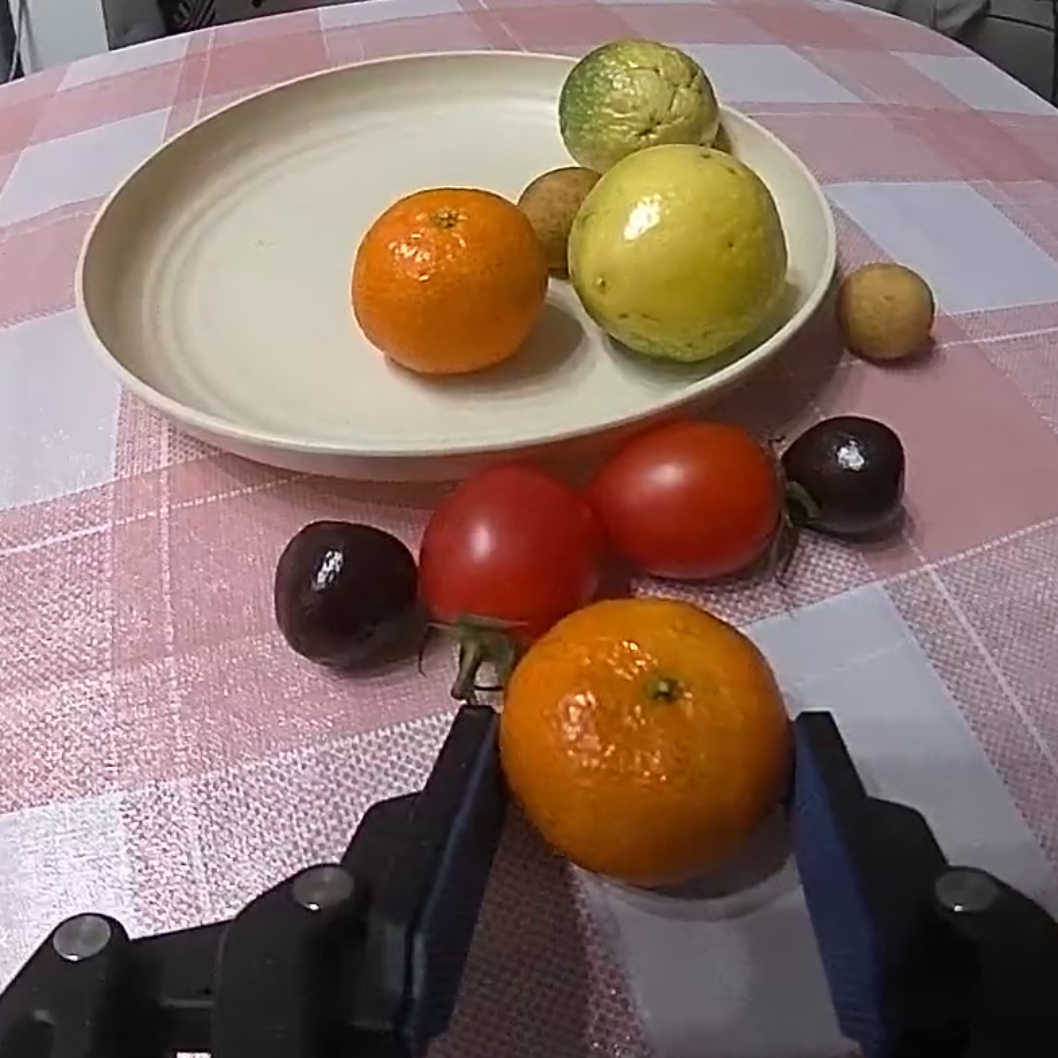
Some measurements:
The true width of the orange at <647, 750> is 4.0 centimeters.
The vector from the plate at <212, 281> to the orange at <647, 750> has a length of 17.8 centimeters.
